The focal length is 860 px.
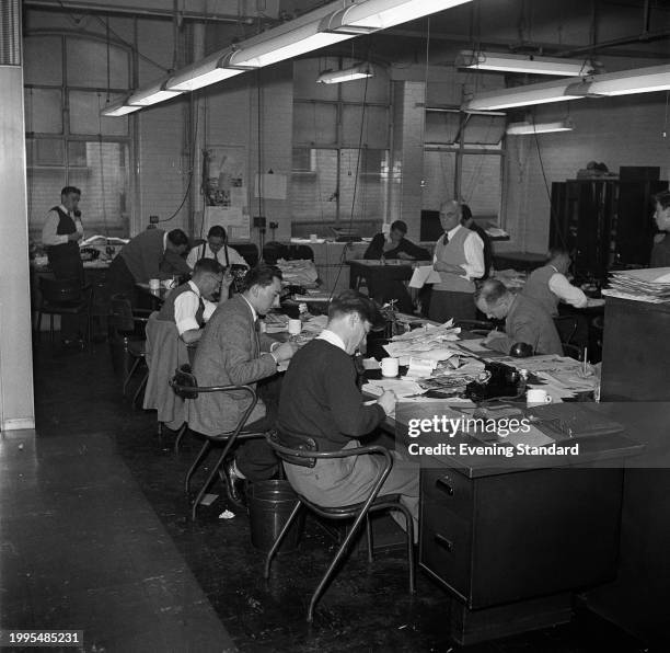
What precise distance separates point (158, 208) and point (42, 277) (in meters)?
2.42

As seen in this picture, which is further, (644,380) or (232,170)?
(232,170)

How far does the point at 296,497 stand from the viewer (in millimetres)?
4094

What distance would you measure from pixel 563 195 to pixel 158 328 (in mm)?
8641

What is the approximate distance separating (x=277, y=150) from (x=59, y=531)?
8.14 metres

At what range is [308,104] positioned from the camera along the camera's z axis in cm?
1280

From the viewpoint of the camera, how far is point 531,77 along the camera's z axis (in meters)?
13.6

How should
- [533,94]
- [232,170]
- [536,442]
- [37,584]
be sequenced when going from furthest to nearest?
[232,170] → [533,94] → [37,584] → [536,442]

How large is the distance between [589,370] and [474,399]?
0.80 meters

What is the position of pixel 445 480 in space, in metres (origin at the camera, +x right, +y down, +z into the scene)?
(0.42, 0.59, 3.29)

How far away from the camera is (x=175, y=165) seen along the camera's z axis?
441 inches

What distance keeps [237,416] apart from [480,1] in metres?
6.88

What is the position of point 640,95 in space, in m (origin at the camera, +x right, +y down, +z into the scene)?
(4.31, -3.24, 12.14)

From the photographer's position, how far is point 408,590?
3848 mm

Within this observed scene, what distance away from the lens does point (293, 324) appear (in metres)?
5.60

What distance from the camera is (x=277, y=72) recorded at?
1164 centimetres

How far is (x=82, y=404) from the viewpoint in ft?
23.0

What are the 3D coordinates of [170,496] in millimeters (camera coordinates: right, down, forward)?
(-951, 983, 4980)

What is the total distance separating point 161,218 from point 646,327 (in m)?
8.73

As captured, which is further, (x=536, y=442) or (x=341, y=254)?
(x=341, y=254)

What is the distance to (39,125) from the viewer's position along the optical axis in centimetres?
1082

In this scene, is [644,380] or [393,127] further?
[393,127]

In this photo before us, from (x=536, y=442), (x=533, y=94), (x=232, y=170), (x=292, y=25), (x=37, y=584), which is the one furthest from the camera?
(x=232, y=170)
